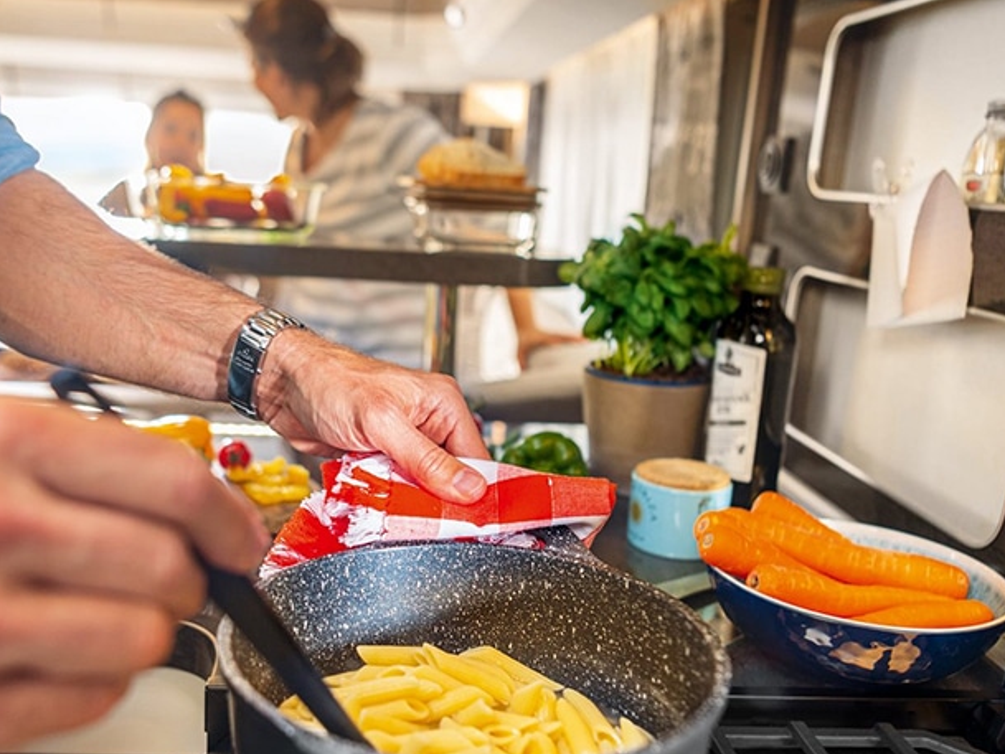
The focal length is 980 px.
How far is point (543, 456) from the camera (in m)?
1.050
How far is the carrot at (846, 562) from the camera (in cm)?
74.0
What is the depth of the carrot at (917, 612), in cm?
67.8
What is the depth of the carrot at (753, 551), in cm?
72.8
